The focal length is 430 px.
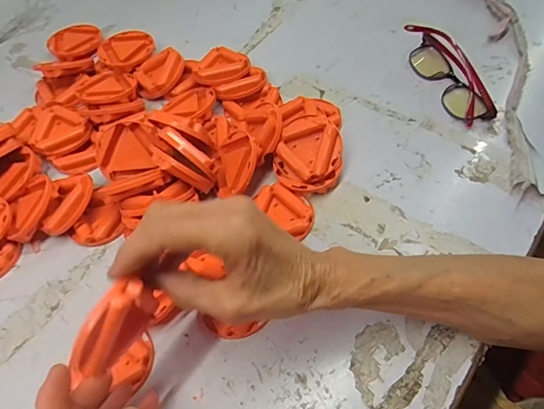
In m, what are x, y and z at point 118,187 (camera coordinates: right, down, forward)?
(-0.148, -0.015, 0.434)

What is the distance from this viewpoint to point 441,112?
0.433m

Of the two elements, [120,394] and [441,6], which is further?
[441,6]

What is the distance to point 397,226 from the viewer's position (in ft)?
1.200

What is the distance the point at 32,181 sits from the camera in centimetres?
43.9

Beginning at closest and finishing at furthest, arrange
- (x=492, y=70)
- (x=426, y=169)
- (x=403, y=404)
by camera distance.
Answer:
(x=403, y=404) → (x=426, y=169) → (x=492, y=70)

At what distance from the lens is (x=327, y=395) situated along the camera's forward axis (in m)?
0.297

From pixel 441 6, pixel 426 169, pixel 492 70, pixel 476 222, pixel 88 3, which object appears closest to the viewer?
pixel 476 222

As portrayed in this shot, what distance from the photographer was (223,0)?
60.9cm

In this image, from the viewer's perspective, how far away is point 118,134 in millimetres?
426

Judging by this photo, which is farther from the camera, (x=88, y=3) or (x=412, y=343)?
(x=88, y=3)

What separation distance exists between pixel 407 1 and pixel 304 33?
143 mm

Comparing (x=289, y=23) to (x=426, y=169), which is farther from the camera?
(x=289, y=23)

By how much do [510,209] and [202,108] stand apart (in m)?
0.311

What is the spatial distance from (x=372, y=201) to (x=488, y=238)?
105 mm

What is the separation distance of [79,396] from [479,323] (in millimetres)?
265

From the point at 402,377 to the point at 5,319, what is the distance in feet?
1.079

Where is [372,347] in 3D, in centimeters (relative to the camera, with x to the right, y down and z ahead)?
(7.6, 10.8, 31.1)

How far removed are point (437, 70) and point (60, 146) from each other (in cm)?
41.1

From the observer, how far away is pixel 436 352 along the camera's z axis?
30.1 cm

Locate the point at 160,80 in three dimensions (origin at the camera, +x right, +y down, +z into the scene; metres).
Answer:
(-0.119, -0.134, 0.488)

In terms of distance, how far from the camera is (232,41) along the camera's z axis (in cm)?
54.8

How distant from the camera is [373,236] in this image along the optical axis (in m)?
0.365
